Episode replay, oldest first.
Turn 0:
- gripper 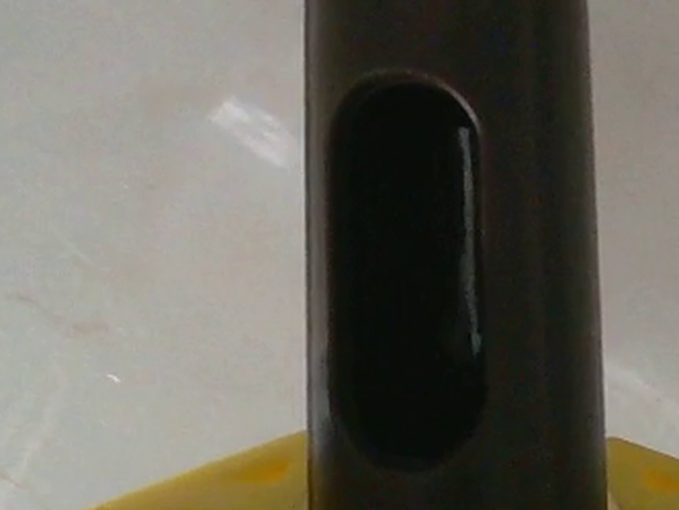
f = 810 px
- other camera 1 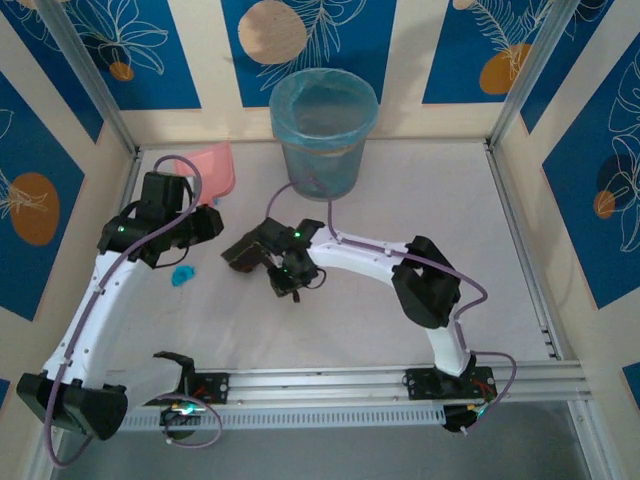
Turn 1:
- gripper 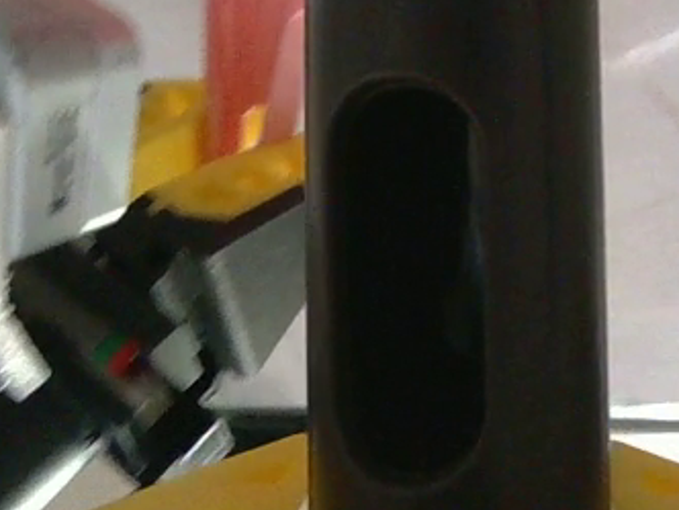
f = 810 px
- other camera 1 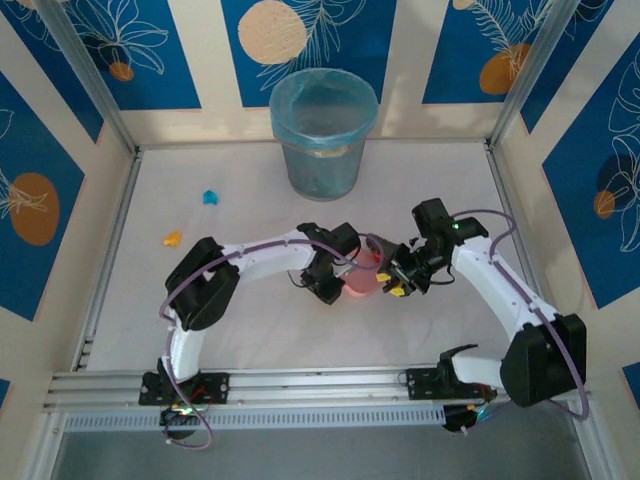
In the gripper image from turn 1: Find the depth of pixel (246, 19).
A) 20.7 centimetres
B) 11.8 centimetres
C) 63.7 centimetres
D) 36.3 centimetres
A
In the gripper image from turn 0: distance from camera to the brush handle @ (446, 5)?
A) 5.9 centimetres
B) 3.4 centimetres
A
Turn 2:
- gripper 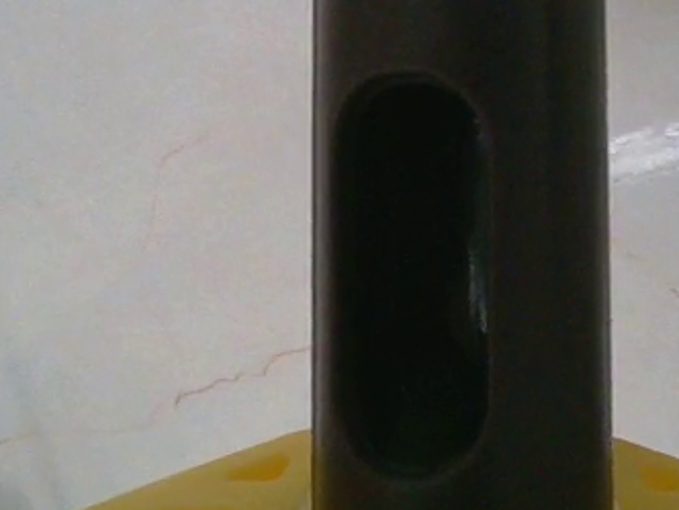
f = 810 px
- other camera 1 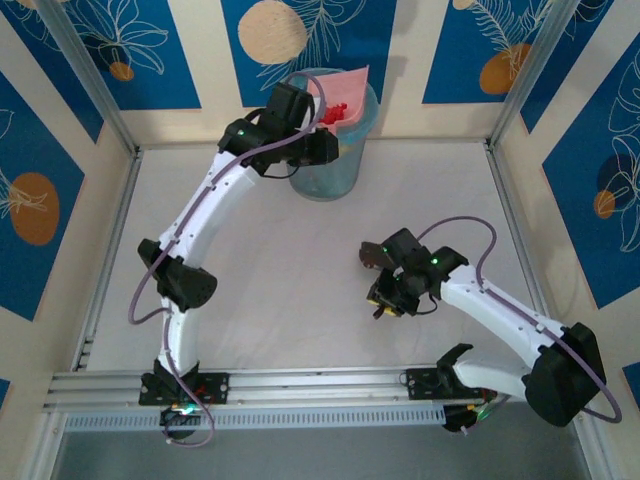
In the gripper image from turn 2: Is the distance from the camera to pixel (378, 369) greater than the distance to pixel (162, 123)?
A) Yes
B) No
B
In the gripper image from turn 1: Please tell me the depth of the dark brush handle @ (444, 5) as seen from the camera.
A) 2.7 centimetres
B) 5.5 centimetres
B
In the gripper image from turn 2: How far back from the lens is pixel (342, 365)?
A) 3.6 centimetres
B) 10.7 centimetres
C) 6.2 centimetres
C
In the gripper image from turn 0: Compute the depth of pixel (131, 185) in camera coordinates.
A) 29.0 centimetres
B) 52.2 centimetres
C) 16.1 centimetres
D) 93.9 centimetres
C
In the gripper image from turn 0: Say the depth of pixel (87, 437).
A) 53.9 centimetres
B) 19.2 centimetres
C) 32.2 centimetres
B
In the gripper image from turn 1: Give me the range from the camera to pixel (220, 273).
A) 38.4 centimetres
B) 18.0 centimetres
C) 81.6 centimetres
B
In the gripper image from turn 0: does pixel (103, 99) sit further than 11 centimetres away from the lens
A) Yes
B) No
A
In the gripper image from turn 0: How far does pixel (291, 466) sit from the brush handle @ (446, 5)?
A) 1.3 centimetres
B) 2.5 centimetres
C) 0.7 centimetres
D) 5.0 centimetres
D
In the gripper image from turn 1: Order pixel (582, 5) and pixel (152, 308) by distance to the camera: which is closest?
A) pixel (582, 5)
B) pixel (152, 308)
A
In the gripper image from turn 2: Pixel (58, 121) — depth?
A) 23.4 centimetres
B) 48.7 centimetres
A
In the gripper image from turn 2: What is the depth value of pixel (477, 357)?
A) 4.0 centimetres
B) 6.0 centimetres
B
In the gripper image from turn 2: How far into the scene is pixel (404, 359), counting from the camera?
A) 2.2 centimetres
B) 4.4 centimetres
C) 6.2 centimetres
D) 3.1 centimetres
C
